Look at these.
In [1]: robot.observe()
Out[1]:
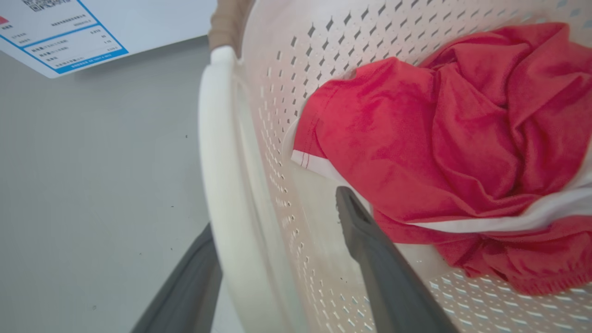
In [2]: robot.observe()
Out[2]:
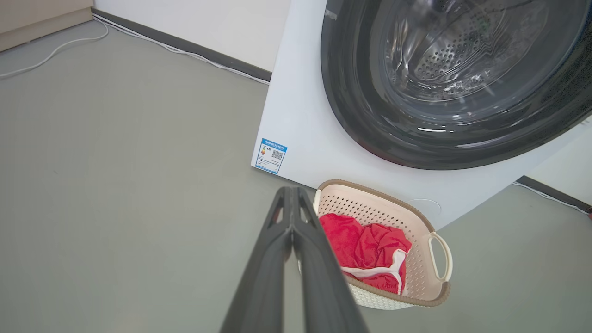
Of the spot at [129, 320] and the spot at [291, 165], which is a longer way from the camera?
the spot at [291, 165]
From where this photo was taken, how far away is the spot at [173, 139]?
approx. 690 millimetres
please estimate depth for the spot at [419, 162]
approx. 527 millimetres
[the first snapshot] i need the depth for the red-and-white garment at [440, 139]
approx. 192 millimetres
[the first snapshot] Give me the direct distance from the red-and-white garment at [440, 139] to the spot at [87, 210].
approx. 341 millimetres
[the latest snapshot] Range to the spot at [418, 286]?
approx. 494 millimetres
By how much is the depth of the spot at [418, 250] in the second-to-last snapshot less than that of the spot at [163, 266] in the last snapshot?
255 millimetres
